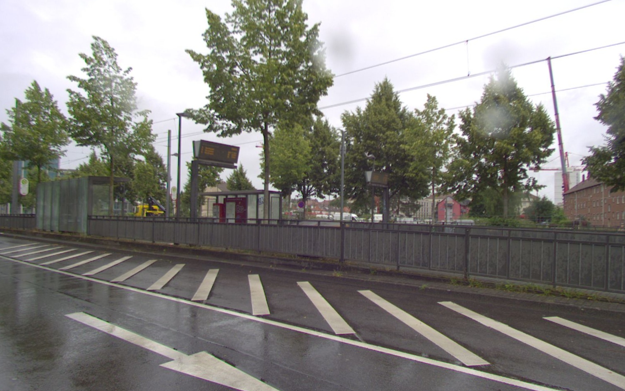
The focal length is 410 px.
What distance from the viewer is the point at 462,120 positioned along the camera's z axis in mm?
29569

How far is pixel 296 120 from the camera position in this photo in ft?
39.3

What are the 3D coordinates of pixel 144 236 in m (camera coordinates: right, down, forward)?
(-6.19, 1.47, 15.24)

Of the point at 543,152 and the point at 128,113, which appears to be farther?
the point at 543,152

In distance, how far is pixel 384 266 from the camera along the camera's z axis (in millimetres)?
8920

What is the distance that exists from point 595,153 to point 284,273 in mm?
25266

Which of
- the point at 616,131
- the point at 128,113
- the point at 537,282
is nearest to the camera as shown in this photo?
the point at 537,282

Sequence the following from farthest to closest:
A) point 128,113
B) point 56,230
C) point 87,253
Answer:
point 56,230 > point 128,113 > point 87,253

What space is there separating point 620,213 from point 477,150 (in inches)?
2405

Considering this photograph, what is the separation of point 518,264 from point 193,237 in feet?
31.7

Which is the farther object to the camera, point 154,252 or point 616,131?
point 616,131

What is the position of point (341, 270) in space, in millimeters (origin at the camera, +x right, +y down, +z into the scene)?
(653, 1627, 9130)

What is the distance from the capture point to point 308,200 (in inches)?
1708

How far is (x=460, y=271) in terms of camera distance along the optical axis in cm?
756

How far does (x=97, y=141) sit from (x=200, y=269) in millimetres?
9368

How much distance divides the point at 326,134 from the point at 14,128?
83.0 feet

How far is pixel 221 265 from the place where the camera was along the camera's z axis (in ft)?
36.3

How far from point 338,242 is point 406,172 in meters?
24.3

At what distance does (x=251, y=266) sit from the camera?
34.2ft

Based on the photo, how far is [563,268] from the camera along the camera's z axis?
6.54m

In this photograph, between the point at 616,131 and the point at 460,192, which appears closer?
the point at 616,131

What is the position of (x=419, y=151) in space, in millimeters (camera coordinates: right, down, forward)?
(5161, -2036, 19970)

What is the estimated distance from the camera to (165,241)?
1432 cm
